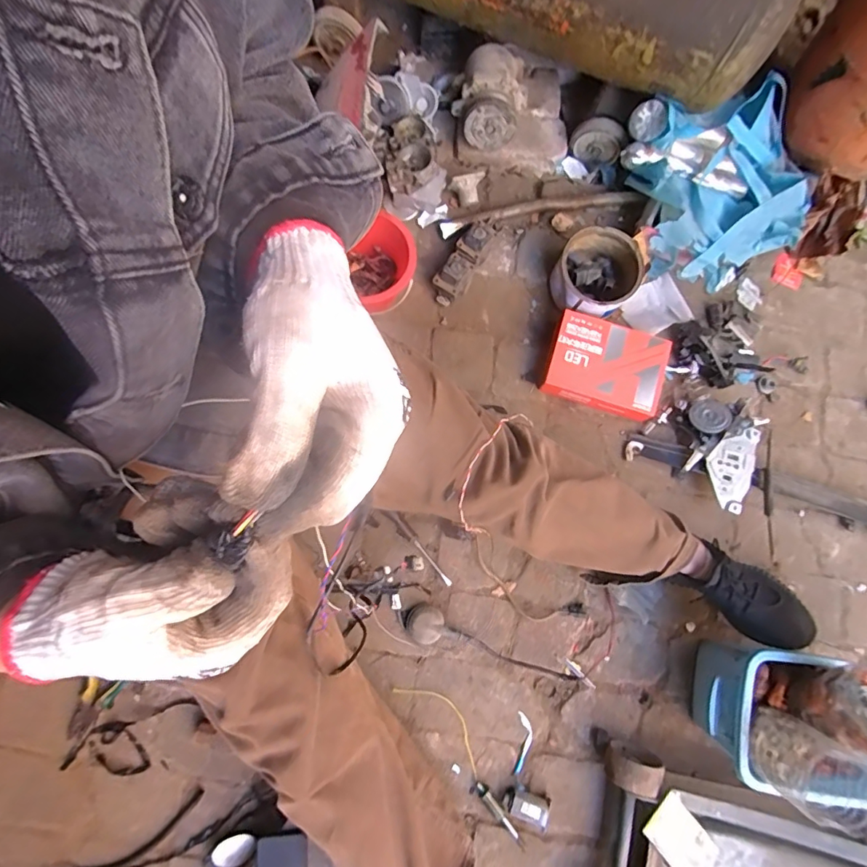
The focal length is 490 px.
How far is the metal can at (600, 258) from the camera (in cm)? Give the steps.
Endpoints: (551, 272), (645, 272)
Physical span ~ 17.9 cm
Apparent span = 645 - 551 = 94 px
Distance from the camera = focal length * physical span / apparent span = 490 * 17.9 / 94 = 93.3 cm
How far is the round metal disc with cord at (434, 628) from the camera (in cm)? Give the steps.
Endpoints: (411, 606), (578, 681)
Physical span ~ 31.2 cm
Apparent span = sqrt((578 - 411)**2 + (681 - 606)**2) = 183 px
Distance from the camera = focal length * physical span / apparent span = 490 * 31.2 / 183 = 83.5 cm
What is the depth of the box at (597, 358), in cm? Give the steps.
Endpoints: (550, 350), (663, 386)
Physical span ~ 22.4 cm
Apparent span = sqrt((663 - 550)**2 + (386 - 350)**2) = 119 px
Distance from the camera = focal length * physical span / apparent span = 490 * 22.4 / 119 = 92.2 cm
